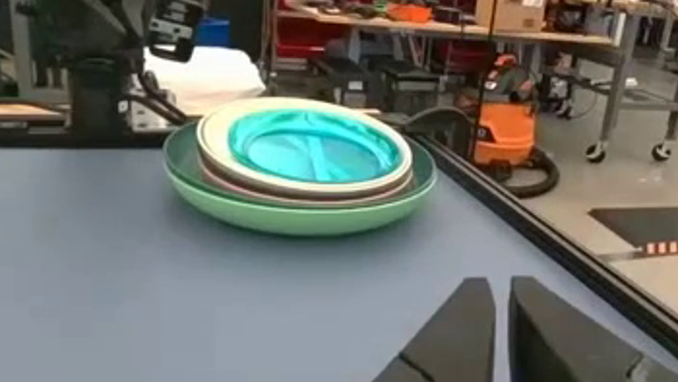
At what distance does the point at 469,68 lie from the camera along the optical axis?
147.10 inches

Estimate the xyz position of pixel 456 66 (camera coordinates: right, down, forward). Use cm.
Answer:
(71.2, -74.4, 374.3)

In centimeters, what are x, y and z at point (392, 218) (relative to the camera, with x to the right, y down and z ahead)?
(4.6, 2.3, 53.0)

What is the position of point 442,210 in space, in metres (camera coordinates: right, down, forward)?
(0.102, 0.019, 0.608)

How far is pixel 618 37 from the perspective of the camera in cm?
355.2

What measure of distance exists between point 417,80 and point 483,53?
54.2cm

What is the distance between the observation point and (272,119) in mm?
629

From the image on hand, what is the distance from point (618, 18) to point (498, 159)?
1.248 meters

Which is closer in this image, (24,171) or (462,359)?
(462,359)

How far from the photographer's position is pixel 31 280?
444 millimetres

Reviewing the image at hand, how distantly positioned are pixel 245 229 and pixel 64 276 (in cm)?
13.8

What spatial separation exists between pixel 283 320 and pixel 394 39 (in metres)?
3.302

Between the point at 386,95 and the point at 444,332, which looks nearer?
the point at 444,332

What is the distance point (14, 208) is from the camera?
547mm

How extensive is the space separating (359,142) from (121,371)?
13.13 inches

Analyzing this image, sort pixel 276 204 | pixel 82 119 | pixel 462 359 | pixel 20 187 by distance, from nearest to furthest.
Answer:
pixel 462 359 < pixel 276 204 < pixel 20 187 < pixel 82 119

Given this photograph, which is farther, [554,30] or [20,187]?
[554,30]

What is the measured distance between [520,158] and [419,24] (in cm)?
95.9

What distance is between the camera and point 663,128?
182.11 inches

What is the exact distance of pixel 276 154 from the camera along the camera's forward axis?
0.585 meters

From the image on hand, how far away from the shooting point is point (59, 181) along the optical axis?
24.00 inches

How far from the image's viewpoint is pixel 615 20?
3771 mm

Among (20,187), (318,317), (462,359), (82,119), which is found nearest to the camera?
(462,359)
